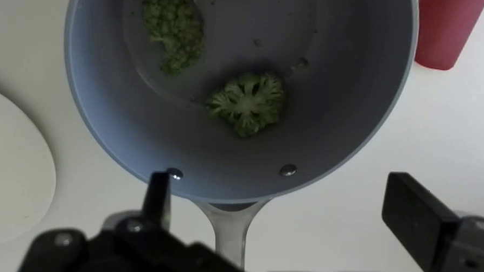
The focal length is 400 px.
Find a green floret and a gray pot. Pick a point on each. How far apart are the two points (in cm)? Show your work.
Green floret: at (248, 104), depth ~ 32.9 cm
Gray pot: at (231, 157), depth ~ 32.1 cm
Difference across the image ~ 4.6 cm
Depth difference = 32.9 - 32.1 = 0.8 cm
Total distance = sqrt(difference across the image**2 + depth difference**2) = sqrt(4.6**2 + 0.8**2) = 4.7 cm
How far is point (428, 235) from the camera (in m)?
0.130
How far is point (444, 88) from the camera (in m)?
0.382
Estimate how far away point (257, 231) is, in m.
0.460
